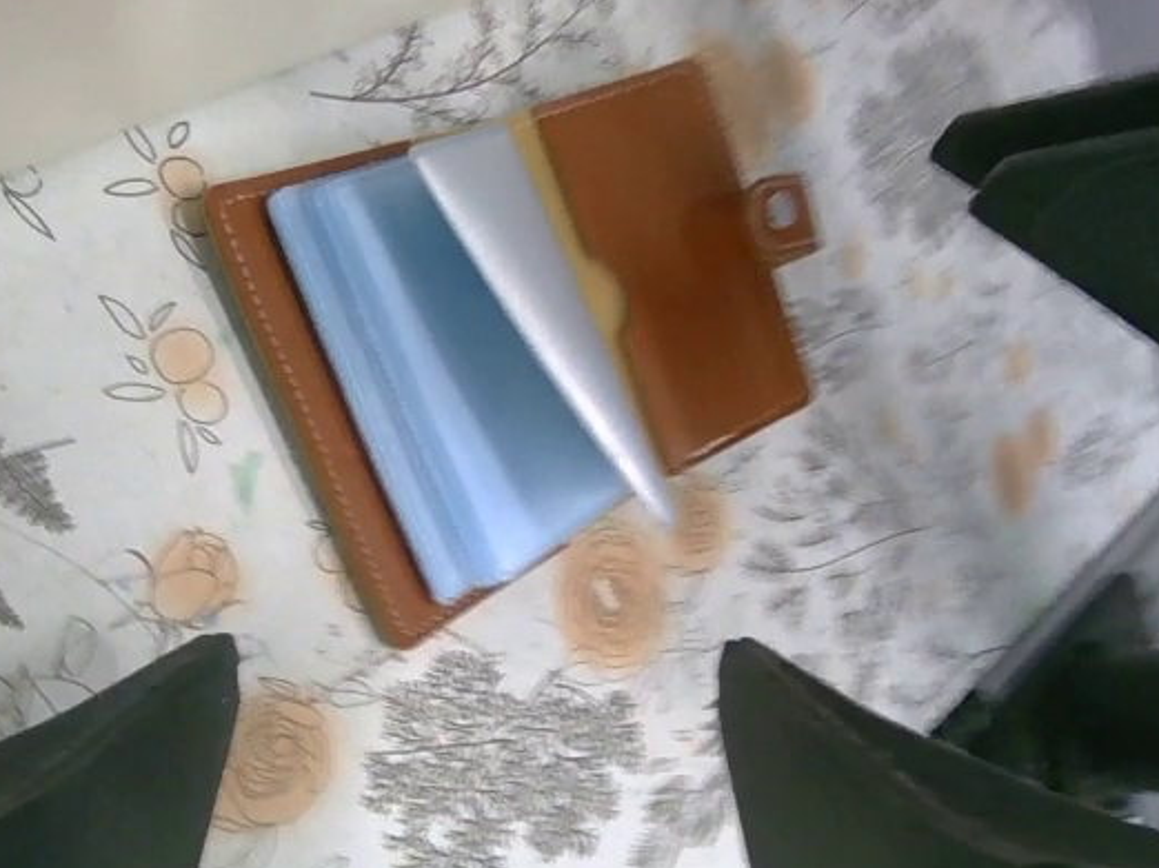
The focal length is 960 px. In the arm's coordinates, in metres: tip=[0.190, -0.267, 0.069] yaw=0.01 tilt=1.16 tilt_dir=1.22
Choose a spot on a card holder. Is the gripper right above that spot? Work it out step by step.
Card holder: at (680, 236)
Spot straight below the gripper: (293, 663)
Error right in the picture ≈ 0.100 m
Error up in the picture ≈ 0.117 m
Picture right, in the arm's axes = (cos(yaw), sin(yaw)) = (cos(0.01), sin(0.01)) = (1.000, 0.010)
Picture up, in the arm's axes = (-sin(yaw), cos(yaw)) = (-0.010, 1.000)
Move = error right × picture right + error up × picture up = 0.100 × (1.000, 0.010) + 0.117 × (-0.010, 1.000) = (0.099, 0.118) m
New position = tip + move = (0.190, -0.267) + (0.099, 0.118) = (0.289, -0.149) m
Distance to move = √(0.099² + 0.118²) = 0.154 m
Lined up (within 0.02 m)? 0.154 ≥ 0.02, so no
